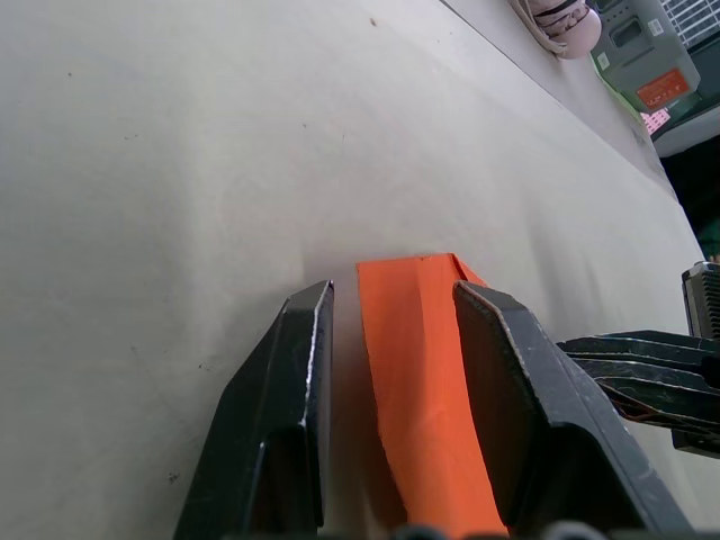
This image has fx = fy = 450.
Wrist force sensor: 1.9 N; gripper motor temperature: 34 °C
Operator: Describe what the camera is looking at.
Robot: A gripper is positioned over a pale surface, with a folded orange strip that looks like paper between its jaws. Another dark mechanical part reaches in from the right. In the top right corner there are a pinkish object with dark stripes and a grey plastic container with an orange label.
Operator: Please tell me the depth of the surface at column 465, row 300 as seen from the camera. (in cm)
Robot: 9.4 cm.
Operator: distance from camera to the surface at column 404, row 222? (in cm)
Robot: I'd estimate 14.6 cm.
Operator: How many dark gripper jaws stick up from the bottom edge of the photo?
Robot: Two
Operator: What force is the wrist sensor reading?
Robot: The wrist force sensor reads 1.9 N.
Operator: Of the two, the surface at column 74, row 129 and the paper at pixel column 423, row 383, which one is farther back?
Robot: That's the paper at pixel column 423, row 383.
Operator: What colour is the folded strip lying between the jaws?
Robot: Orange
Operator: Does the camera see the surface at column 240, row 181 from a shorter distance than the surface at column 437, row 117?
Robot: Yes.
